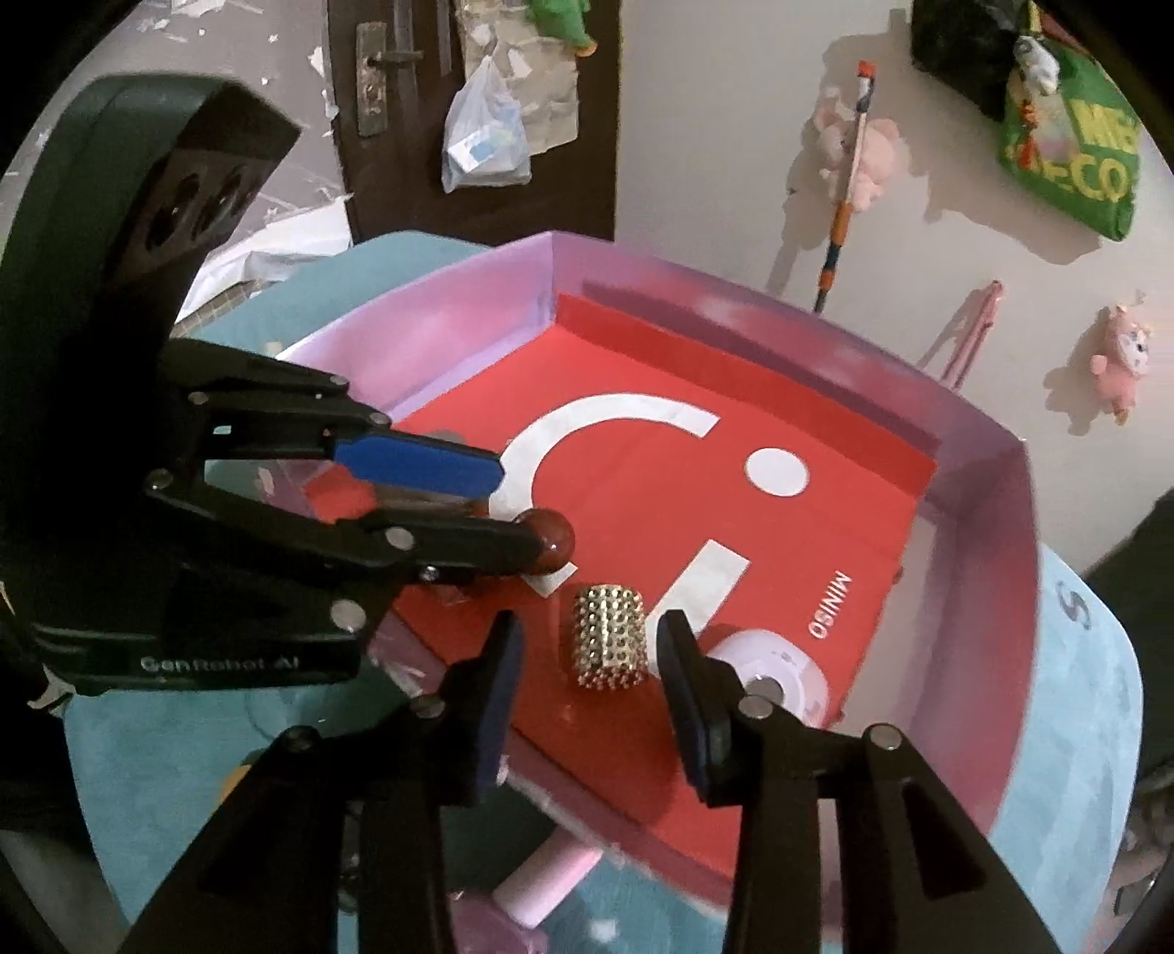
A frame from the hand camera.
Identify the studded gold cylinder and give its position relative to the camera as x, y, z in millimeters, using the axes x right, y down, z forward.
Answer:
(7, 40, 135)
